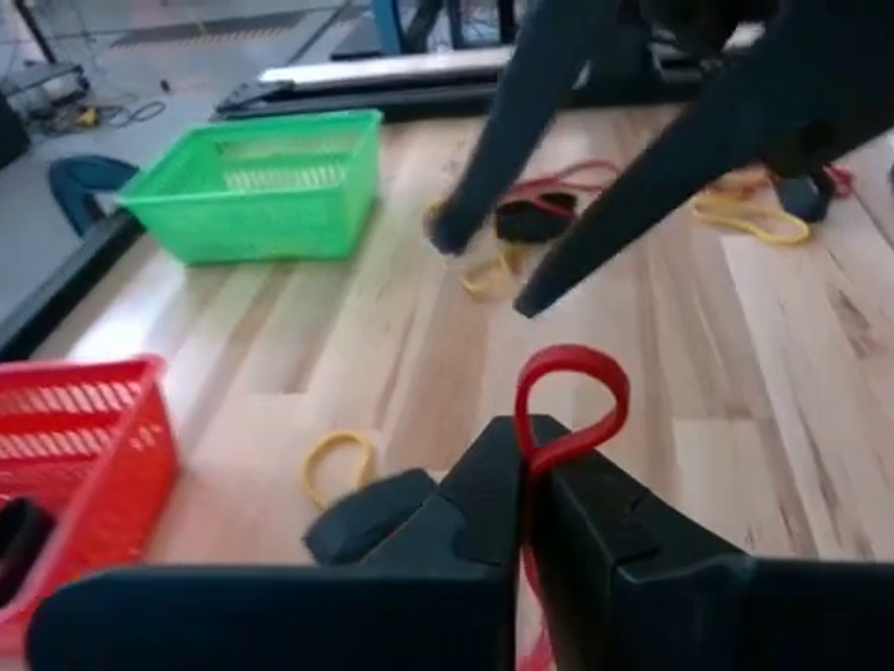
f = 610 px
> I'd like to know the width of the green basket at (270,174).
Somewhere near 16.0 centimetres.
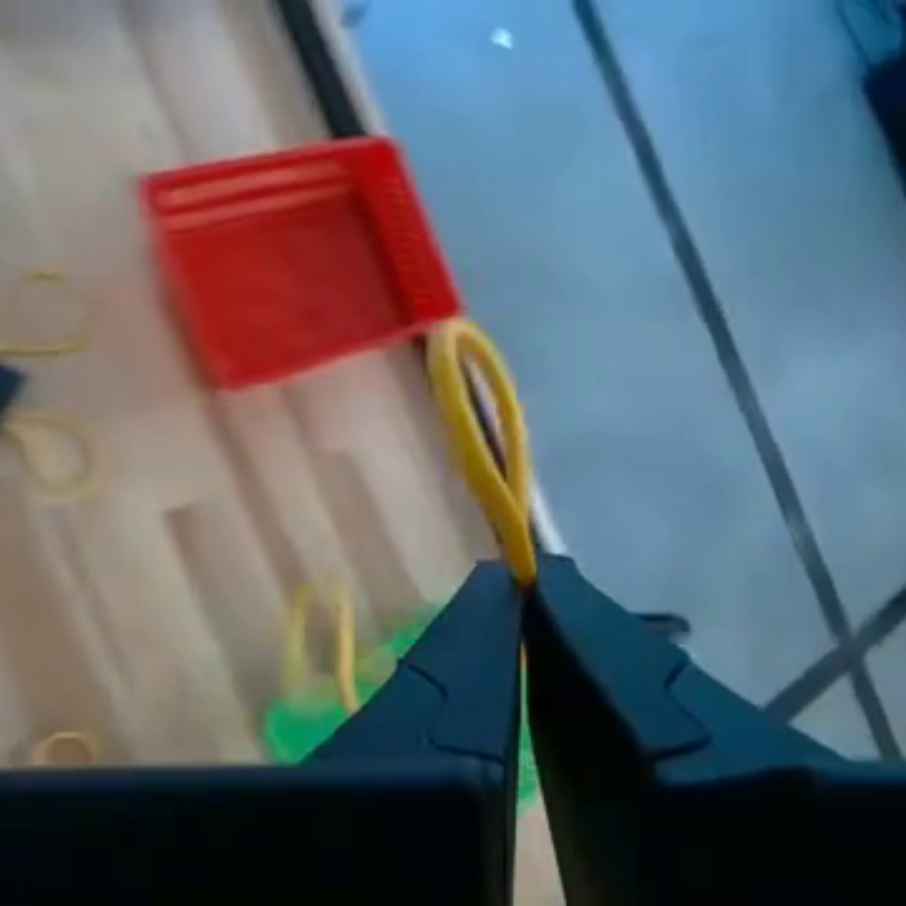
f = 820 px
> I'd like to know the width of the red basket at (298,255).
Somewhere near 14.8 centimetres.
